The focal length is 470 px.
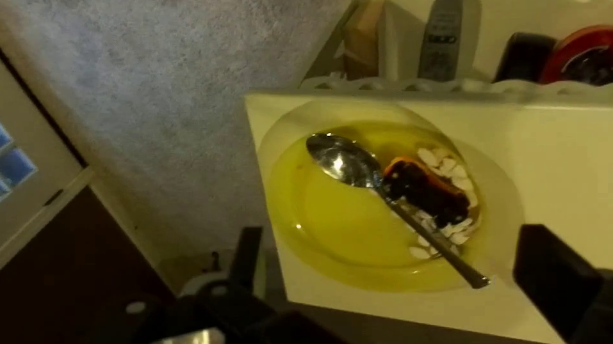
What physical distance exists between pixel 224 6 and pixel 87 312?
1455mm

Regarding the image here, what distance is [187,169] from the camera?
6.960ft

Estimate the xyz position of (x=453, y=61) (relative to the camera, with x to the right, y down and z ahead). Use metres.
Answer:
(0.197, -0.148, 0.638)

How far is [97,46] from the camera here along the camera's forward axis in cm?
184.4

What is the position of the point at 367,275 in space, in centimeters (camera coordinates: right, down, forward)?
(5.8, 9.8, 43.9)

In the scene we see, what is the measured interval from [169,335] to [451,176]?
28.6cm

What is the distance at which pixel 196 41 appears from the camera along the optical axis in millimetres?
1715

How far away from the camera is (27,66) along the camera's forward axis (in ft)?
6.526

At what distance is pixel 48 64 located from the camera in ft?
6.419

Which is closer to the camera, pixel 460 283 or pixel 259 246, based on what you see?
pixel 259 246

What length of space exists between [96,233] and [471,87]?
7.137 feet

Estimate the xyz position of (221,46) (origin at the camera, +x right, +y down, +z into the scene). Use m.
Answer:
(-0.303, -0.447, 1.701)

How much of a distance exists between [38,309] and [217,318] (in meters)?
2.106

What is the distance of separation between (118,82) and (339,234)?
174.0 cm

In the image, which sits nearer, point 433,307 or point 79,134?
point 433,307

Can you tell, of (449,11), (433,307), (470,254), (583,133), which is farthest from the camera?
(449,11)

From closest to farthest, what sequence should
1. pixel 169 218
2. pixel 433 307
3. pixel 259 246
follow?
pixel 259 246 < pixel 433 307 < pixel 169 218

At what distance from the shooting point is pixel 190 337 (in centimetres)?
11.0

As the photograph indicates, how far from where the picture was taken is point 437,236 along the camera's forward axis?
0.391 metres

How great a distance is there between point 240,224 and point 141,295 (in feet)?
2.221

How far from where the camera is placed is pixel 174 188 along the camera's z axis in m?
2.220

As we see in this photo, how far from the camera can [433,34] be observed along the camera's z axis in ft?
2.050

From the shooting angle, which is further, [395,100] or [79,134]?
[79,134]
